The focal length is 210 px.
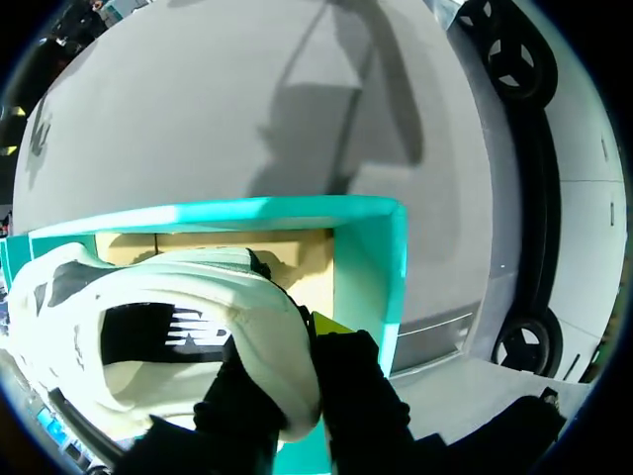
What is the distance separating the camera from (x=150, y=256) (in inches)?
8.05

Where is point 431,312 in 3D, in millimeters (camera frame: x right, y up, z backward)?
(180, -111, -257)

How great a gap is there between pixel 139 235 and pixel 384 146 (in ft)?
1.058

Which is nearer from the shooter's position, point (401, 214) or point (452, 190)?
point (401, 214)

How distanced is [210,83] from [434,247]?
0.370 meters

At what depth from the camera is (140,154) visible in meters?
0.196

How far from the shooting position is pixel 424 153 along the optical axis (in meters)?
0.231

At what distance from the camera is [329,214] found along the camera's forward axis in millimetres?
85

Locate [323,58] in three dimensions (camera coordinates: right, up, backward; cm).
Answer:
(1.9, 23.9, -20.5)

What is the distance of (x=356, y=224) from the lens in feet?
0.463

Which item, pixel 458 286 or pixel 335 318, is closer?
pixel 335 318

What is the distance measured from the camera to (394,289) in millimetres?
92

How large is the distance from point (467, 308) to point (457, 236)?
0.443 feet

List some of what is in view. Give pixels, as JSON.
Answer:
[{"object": "shoe", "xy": [188, 336]}]

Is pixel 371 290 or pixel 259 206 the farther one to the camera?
pixel 371 290

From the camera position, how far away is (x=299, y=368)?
0.227 feet

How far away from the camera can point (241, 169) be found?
214 millimetres

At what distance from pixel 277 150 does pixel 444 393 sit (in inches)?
15.95
